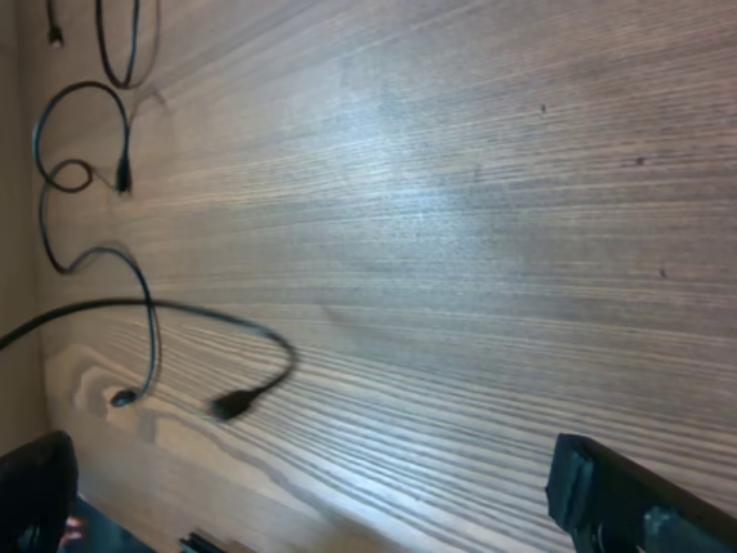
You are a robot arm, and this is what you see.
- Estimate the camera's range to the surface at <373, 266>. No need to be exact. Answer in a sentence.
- The surface at <373, 266> lies at roughly 0.36 m from the camera.
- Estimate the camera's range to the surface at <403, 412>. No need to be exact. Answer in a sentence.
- The surface at <403, 412> lies at roughly 0.36 m from the camera.
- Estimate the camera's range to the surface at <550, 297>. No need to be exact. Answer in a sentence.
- The surface at <550, 297> lies at roughly 0.29 m from the camera.
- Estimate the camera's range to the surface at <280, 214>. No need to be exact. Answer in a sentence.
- The surface at <280, 214> lies at roughly 0.41 m from the camera.
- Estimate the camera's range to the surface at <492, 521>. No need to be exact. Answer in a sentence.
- The surface at <492, 521> lies at roughly 0.33 m from the camera.
